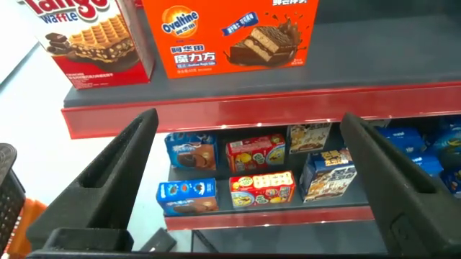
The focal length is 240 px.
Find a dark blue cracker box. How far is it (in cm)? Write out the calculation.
Location: (186, 197)
Edges: (157, 200), (216, 195)
Span in the image = √((216 − 157)² + (200 − 195)²) = 59 px
True span ≈ 12.8 cm
Depth = focal length × true span / span in the image = 240 × 12.8 / 59 = 52.1 cm
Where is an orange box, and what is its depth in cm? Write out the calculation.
Location: (220, 37)
Edges: (155, 39), (310, 39)
Span in the image = 310 − 155 = 155 px
True span ≈ 16.4 cm
Depth = focal length × true span / span in the image = 240 × 16.4 / 155 = 25.4 cm
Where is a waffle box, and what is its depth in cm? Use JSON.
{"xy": [88, 32], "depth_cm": 22.7}
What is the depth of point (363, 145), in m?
0.11
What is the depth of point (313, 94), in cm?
25.7
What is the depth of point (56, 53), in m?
0.24
